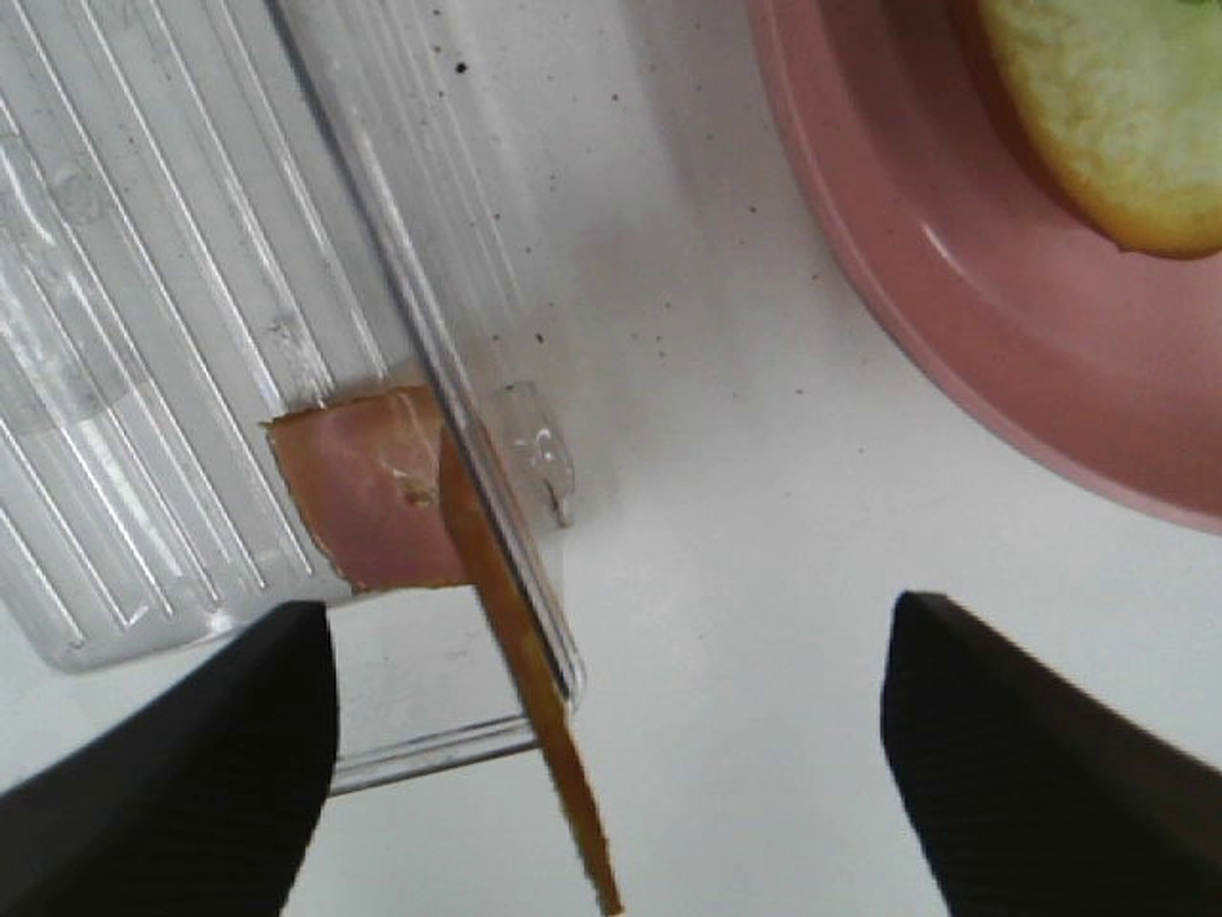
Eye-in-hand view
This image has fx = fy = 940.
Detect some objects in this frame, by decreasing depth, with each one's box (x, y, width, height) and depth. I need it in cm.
1. clear plastic container: [0, 0, 580, 791]; 17.2 cm
2. pink plate: [752, 0, 470, 533]; 16.6 cm

